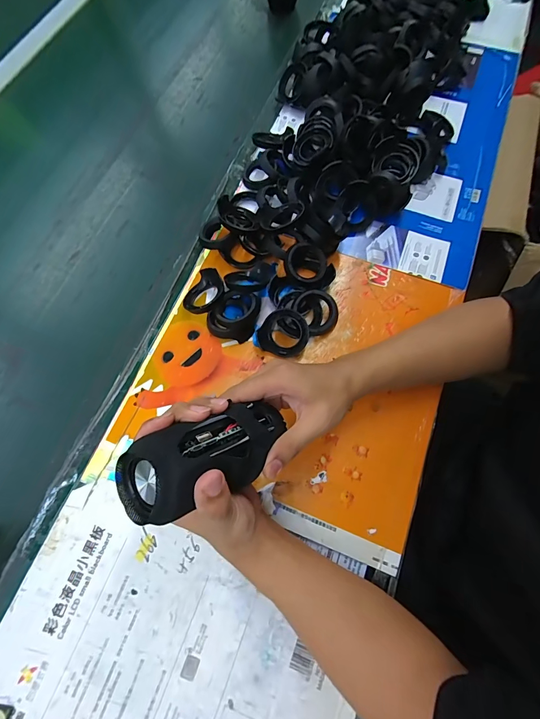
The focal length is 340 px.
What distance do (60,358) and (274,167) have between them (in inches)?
16.69

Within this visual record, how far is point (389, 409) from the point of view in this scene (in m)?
0.432

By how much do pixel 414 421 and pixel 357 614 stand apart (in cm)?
21.8

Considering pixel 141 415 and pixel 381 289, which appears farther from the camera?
pixel 381 289

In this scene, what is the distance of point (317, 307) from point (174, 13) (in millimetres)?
879

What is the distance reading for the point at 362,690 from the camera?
0.973ft

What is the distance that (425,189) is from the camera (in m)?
0.545

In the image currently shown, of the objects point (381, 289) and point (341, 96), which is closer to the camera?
point (381, 289)

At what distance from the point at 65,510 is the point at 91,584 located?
85 millimetres

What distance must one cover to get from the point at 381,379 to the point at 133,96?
98.0 cm

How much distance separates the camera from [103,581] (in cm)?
37.2

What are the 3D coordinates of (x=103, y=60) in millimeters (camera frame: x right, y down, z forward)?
(-403, -724, 828)

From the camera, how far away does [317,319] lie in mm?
468

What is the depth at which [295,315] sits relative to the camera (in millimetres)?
441

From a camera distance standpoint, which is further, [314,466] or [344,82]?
[344,82]

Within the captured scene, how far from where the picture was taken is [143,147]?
90.8 cm

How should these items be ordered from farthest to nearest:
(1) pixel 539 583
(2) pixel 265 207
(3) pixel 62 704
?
1. (2) pixel 265 207
2. (3) pixel 62 704
3. (1) pixel 539 583

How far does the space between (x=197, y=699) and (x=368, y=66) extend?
873mm

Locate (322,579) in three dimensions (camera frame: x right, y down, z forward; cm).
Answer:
(5.0, 20.7, 32.2)

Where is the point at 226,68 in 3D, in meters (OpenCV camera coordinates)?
(-0.088, -0.595, 0.698)

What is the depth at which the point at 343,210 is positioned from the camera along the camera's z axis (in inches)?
19.85

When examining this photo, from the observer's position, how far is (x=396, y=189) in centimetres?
49.2

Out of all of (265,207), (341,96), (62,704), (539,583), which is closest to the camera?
(539,583)
